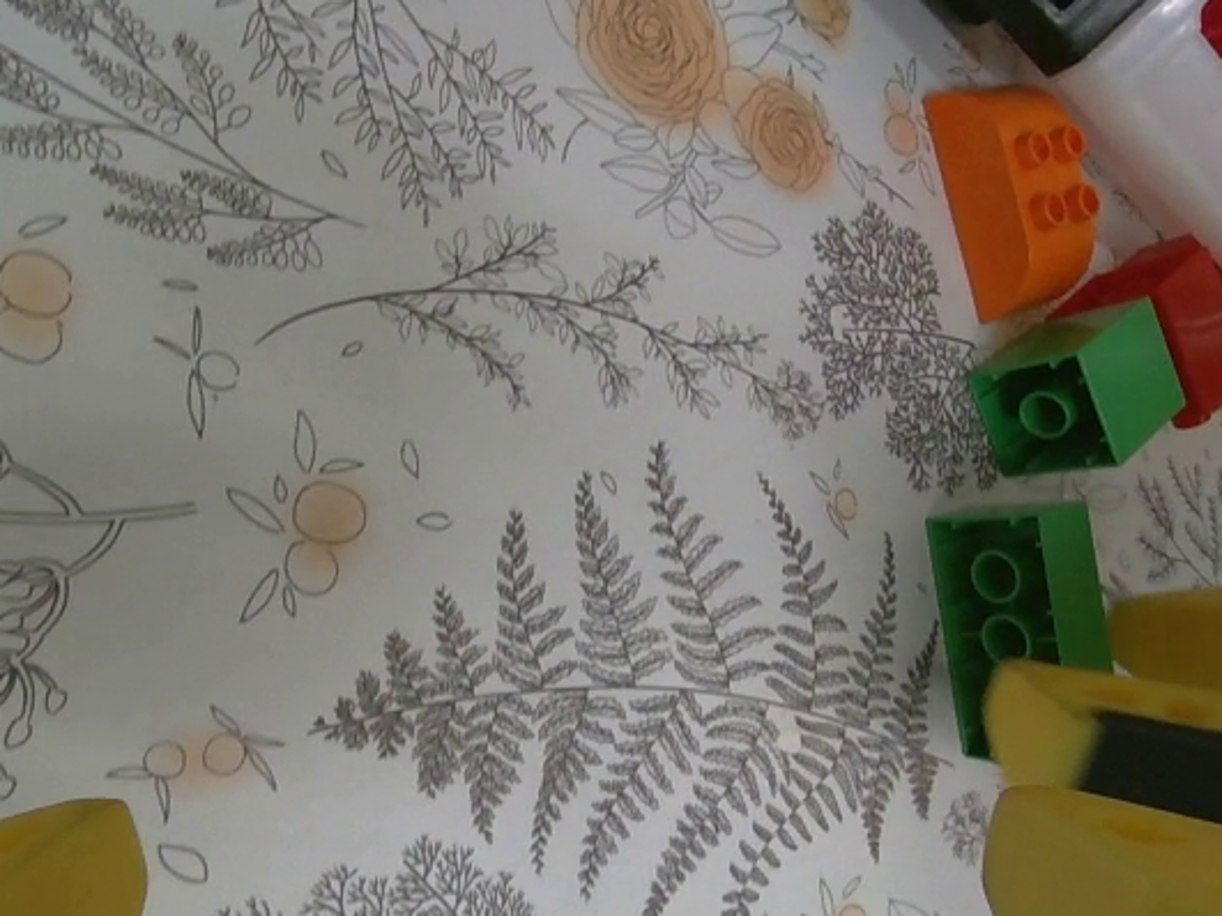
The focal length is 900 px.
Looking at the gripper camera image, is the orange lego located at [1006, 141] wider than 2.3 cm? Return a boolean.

True

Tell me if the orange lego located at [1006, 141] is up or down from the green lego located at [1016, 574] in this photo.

Up

